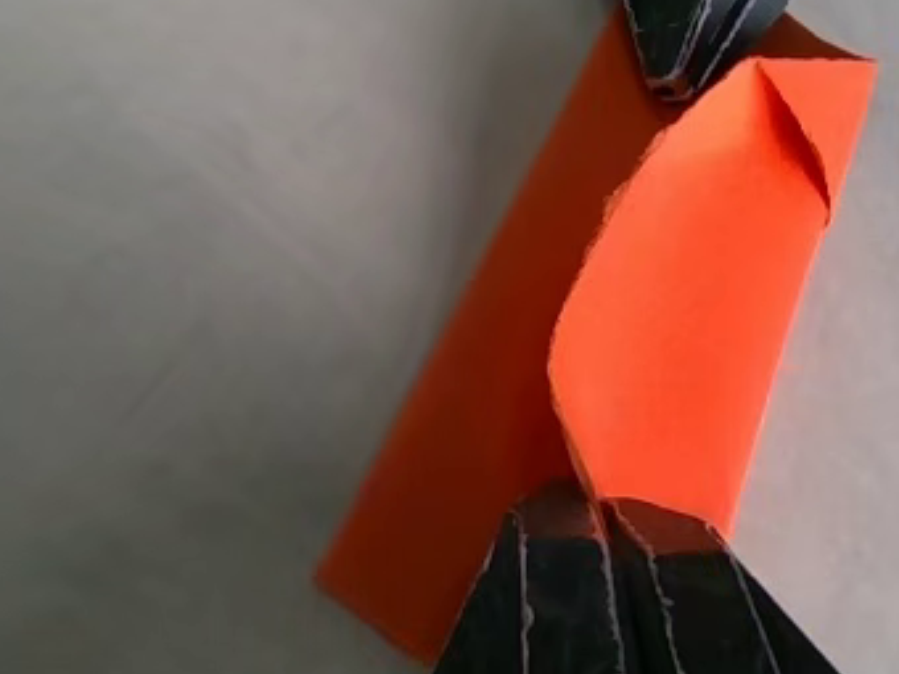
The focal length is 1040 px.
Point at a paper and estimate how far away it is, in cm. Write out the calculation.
Position in the image: (654, 247)
Opposite edges: (480, 272), (760, 421)
Span in pixels = sqrt((760 - 480)^2 + (421 - 272)^2) = 317 px
True span: about 3.8 cm
Distance from the camera = focal length * true span / span in pixels = 1040 * 3.8 / 317 = 12.5 cm
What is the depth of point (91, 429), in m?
0.088
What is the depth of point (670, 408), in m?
0.116
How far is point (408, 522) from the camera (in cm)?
10.4
